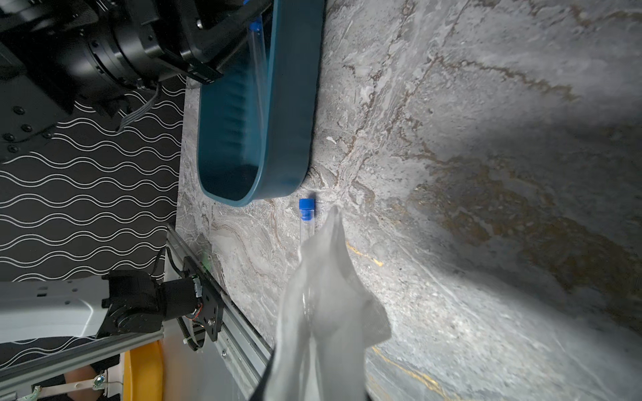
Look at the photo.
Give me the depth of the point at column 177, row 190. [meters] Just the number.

0.65

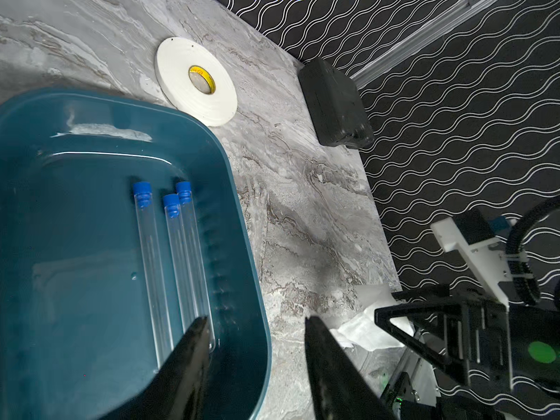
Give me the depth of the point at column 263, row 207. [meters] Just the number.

0.35

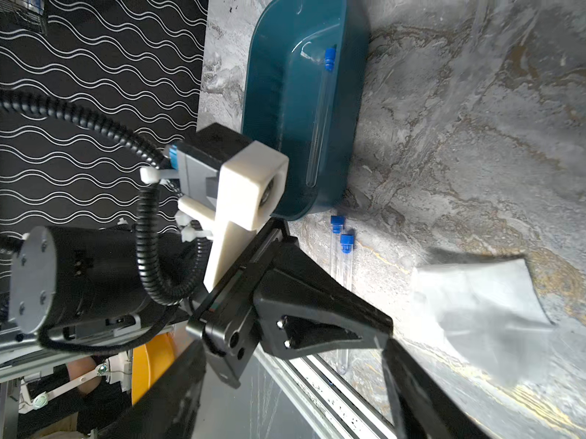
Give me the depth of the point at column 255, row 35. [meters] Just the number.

0.33

